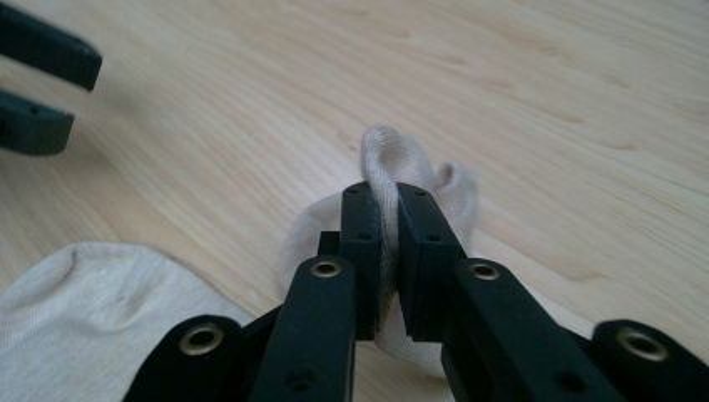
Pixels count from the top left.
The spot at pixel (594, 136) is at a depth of 21.8 centimetres.
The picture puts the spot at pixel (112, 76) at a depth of 23.4 centimetres.
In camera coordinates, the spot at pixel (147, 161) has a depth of 19.5 centimetres.
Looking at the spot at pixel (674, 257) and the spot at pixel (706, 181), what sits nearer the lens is the spot at pixel (674, 257).
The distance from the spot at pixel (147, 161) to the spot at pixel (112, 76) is 8.5 centimetres.
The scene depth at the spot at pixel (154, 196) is 18.2 centimetres.
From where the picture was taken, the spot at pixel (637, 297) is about 16.0 centimetres away.
